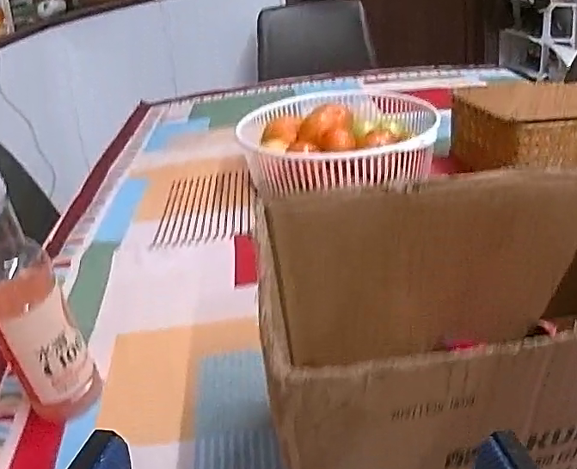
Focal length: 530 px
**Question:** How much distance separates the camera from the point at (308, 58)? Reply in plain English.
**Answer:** Looks like 1689 mm.

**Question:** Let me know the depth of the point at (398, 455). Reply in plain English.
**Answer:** Roughly 198 mm.

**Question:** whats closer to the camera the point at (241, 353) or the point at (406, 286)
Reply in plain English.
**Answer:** That would be the point at (406, 286).

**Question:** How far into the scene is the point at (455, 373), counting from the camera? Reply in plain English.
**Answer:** 176 mm or so.

